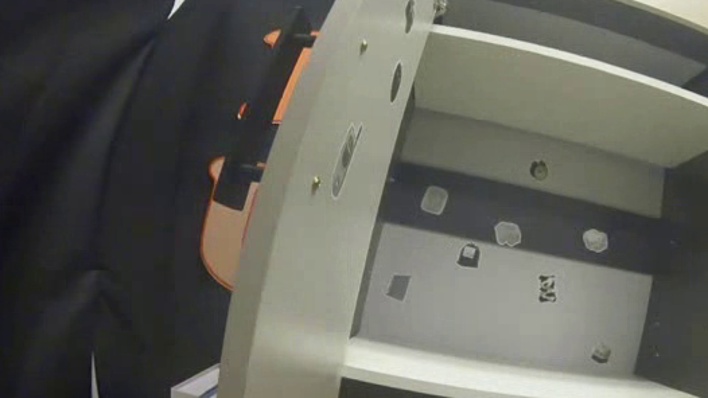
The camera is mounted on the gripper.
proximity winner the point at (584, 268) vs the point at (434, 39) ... point at (434, 39)
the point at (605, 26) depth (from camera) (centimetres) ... 55
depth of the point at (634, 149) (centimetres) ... 62
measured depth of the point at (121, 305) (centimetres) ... 82
